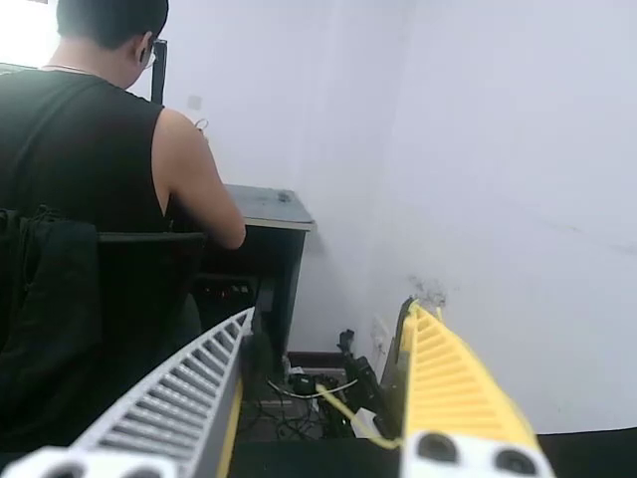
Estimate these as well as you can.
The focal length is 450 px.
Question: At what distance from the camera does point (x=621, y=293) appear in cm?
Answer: 76.0 cm.

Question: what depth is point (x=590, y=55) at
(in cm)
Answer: 84.7 cm.

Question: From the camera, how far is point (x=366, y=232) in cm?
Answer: 184.7 cm.

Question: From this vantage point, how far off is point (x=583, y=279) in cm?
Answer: 83.4 cm.

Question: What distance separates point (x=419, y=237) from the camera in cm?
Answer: 144.5 cm.

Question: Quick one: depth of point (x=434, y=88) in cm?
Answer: 142.8 cm.

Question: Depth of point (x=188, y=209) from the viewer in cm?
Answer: 79.6 cm.

